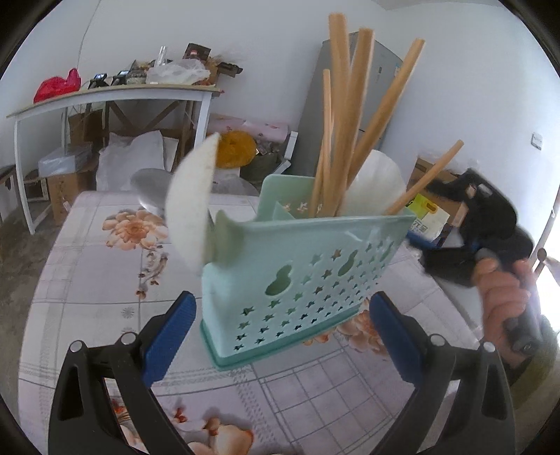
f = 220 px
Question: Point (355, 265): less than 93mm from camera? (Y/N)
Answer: N.

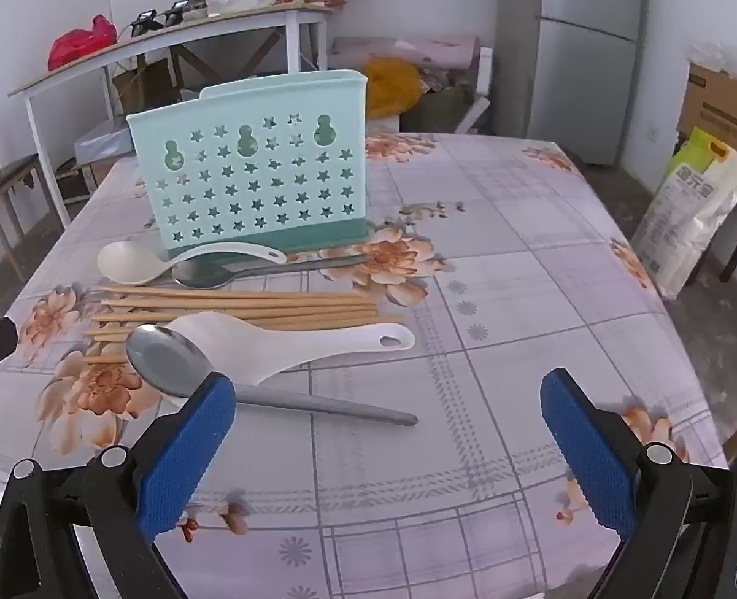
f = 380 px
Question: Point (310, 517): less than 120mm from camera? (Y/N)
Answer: N.

